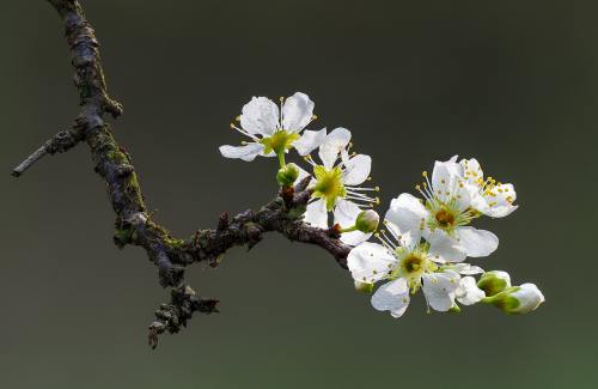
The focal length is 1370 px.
how wide the white petal at column 407, row 218 is (cm)? Number only.
0.8
How long do you think the plum blossom at column 407, row 274 is (cm)? Number only.
2.7
How wide do my fingers need to spread to hold the small twig at column 50, row 149 (cm)? Number only.
0.3
distance from the green bud at column 517, row 299 to the plum blossom at column 407, row 274 (cm)? Number only.
2.2
